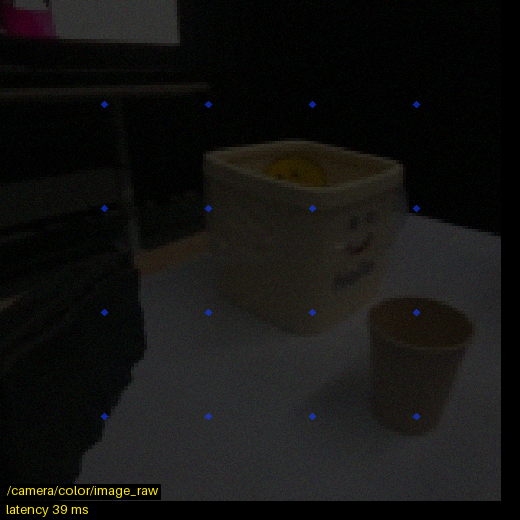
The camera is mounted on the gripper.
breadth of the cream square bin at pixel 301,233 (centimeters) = 20
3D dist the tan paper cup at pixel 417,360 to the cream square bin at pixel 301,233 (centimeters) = 15
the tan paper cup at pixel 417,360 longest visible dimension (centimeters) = 10
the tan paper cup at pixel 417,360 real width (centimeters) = 6
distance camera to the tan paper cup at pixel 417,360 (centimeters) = 30
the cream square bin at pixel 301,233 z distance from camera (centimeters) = 40
